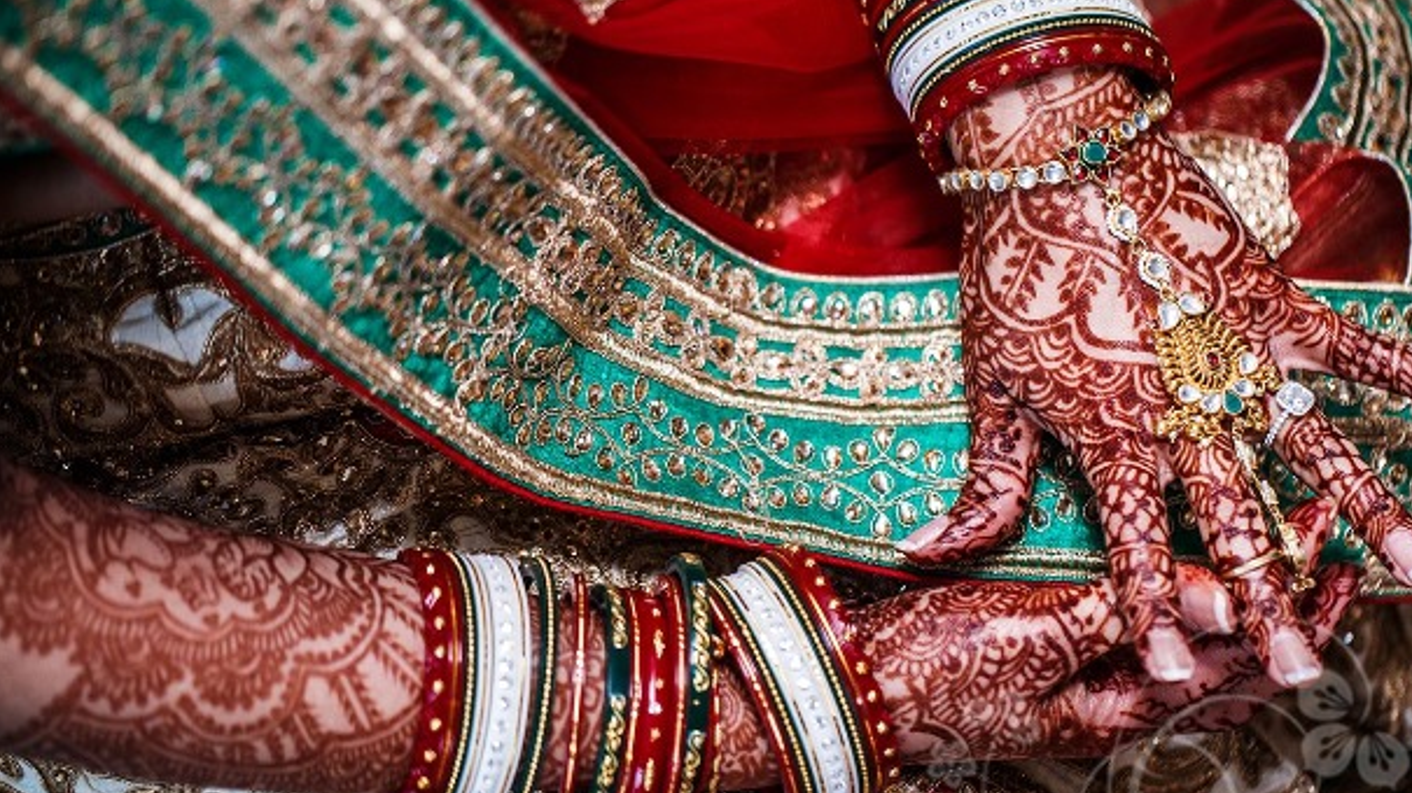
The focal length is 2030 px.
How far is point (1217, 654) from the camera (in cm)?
54.6
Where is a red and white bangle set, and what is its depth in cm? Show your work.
Pixel: (638, 696)
Endpoints: (423, 700), (881, 696)
Span in pixels = √((881 − 423)² + (700 − 696)²) = 458 px
True span ≈ 11.5 cm
Depth = focal length × true span ÷ span in pixels = 2030 × 11.5 ÷ 458 = 51.0 cm
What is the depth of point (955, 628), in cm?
54.5
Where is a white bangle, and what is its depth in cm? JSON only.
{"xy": [493, 689], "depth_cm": 49.8}
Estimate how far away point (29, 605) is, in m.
0.454
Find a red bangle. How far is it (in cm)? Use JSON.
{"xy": [435, 686], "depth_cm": 49.3}
